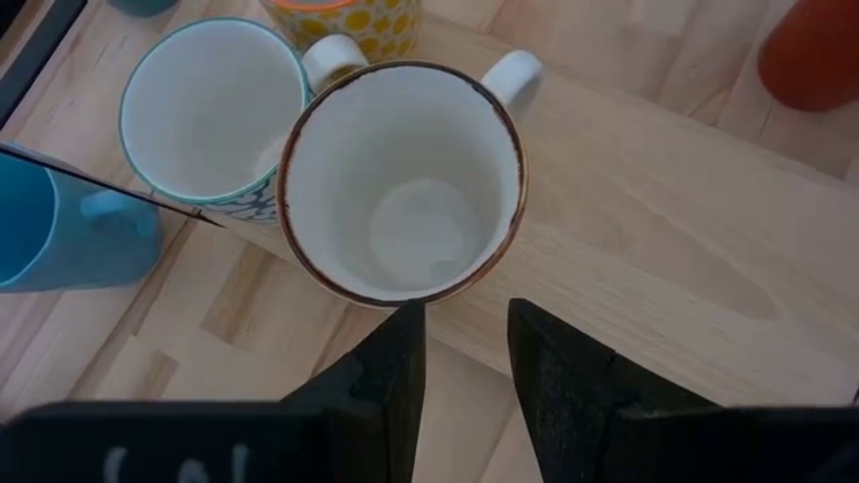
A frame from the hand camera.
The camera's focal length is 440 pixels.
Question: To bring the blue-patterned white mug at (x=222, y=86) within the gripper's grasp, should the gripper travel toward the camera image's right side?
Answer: No

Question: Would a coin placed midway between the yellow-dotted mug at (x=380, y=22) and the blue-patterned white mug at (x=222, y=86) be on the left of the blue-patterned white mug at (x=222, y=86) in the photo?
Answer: No

